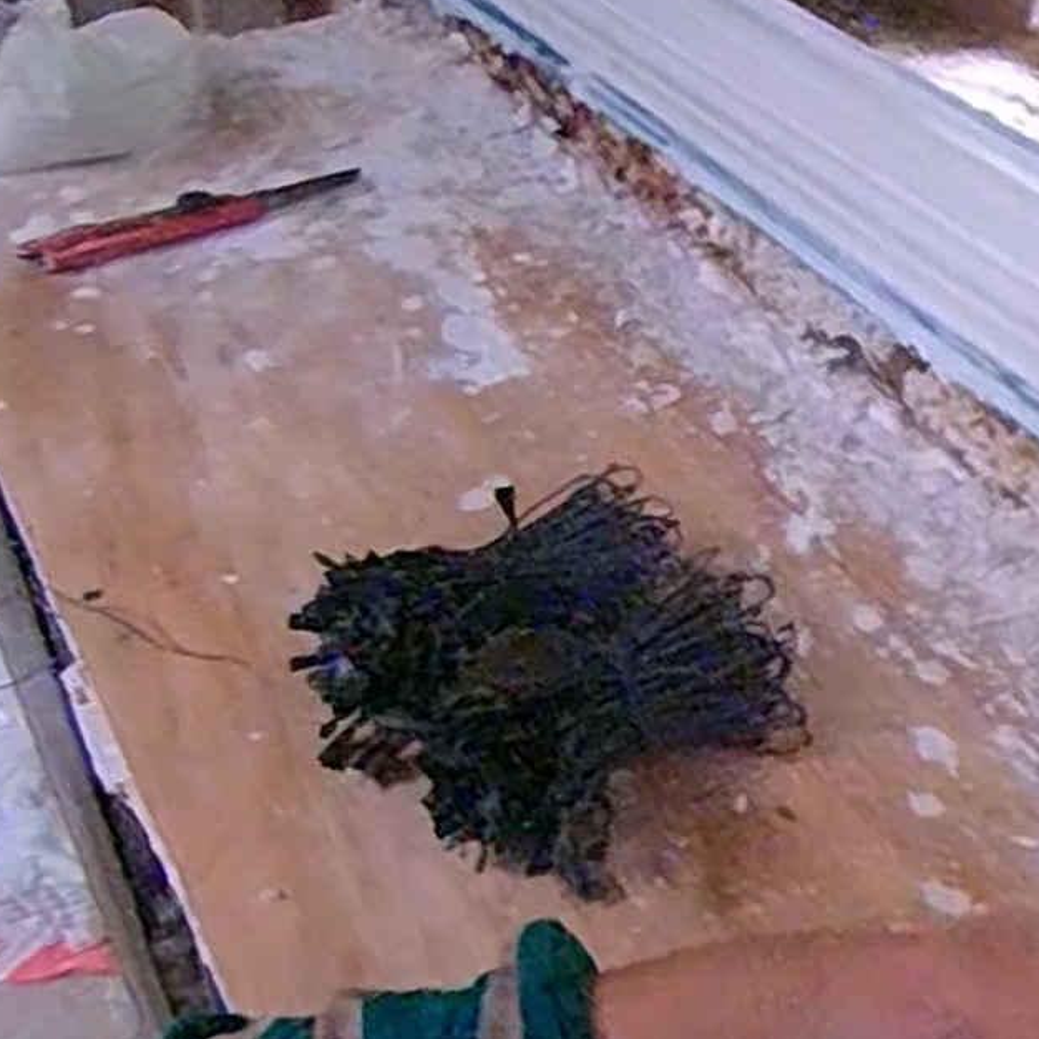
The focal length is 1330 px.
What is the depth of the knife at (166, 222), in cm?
77.3
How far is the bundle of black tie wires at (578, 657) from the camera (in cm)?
51.1
